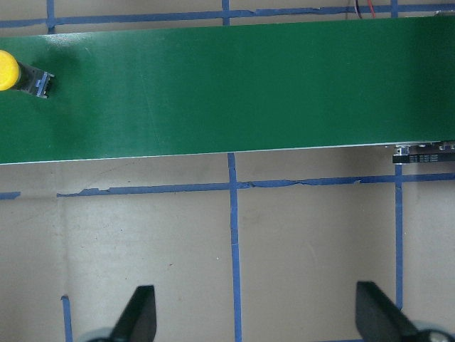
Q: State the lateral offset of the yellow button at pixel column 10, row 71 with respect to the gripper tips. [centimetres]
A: left by 23.3 centimetres
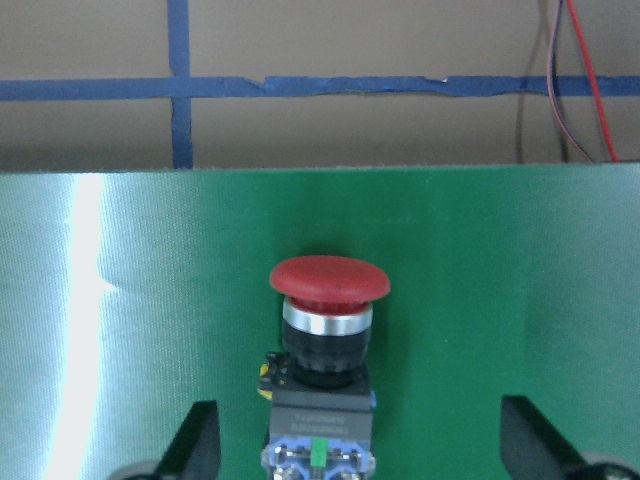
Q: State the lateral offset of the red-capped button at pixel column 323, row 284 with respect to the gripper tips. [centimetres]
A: left by 1.1 centimetres
